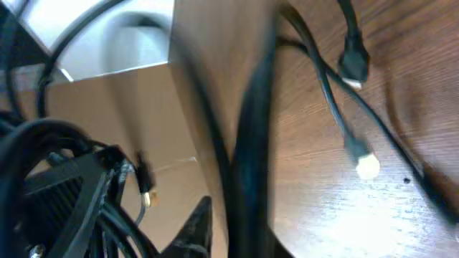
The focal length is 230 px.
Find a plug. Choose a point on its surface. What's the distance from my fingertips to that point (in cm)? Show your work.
Where the fingertips would meet: at (227, 213), depth ≈ 9.5 cm
Plug: at (354, 58), depth ≈ 19.3 cm
Forward = object depth - fingertip depth = 19.3 - 9.5 = 9.8 cm
Right of the fingertips ≈ 10.6 cm
Down from the fingertips ≈ -9.3 cm
Total distance = sqrt(forward^2 + right^2 + down^2) = sqrt(9.8^2 + 10.6^2 + (-9.3)^2) = 17.2 cm
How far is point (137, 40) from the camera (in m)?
0.78
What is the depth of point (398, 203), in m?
0.20
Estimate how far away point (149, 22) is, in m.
0.71
